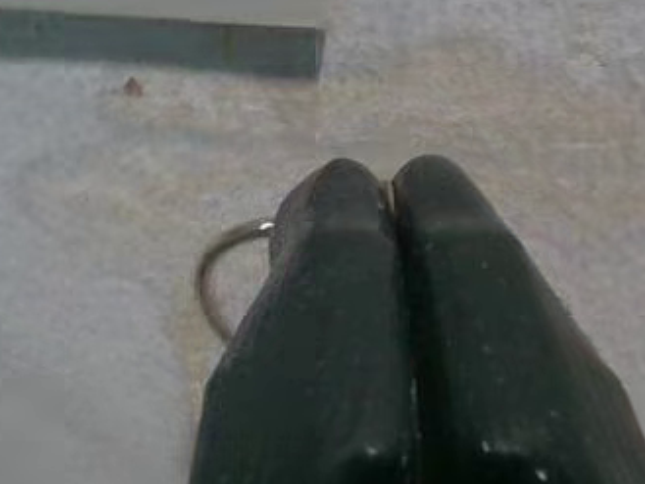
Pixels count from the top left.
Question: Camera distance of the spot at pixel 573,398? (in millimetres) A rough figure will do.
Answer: 63

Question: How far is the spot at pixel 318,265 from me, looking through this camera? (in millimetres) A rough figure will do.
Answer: 72

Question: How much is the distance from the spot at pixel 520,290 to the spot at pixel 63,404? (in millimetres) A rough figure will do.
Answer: 151

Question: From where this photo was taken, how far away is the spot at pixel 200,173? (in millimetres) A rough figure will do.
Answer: 142

